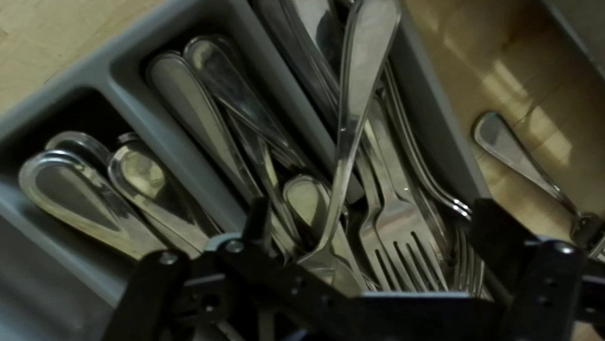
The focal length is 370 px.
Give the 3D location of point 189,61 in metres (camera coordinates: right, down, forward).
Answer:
(-0.054, -0.052, 0.176)

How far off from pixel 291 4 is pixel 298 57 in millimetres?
29

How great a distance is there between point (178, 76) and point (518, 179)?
239 mm

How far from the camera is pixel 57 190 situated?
151 mm

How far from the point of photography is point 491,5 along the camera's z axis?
21.6 centimetres

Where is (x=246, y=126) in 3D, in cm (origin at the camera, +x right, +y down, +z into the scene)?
(-3.0, -2.3, 19.5)

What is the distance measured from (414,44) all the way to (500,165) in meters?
0.135

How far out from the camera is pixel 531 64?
0.775 ft

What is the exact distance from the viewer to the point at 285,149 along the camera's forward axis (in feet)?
0.659

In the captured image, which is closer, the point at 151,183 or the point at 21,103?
the point at 21,103

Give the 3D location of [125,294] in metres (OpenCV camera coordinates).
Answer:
(-0.044, 0.031, 0.092)

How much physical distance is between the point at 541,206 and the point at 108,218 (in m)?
0.291

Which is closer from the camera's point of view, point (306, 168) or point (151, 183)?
point (151, 183)

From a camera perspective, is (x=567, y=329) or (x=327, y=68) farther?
(x=327, y=68)

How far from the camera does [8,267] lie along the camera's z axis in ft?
0.657

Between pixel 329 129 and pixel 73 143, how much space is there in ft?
0.380

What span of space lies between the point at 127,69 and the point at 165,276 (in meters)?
0.103

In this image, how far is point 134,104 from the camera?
0.153 metres

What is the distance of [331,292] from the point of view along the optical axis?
88mm

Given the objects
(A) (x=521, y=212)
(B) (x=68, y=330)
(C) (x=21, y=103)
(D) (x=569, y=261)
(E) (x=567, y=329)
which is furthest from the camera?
(A) (x=521, y=212)

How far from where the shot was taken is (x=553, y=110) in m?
0.252

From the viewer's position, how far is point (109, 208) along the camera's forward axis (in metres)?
0.163

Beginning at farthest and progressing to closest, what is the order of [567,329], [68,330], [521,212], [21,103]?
[521,212] > [68,330] > [21,103] > [567,329]
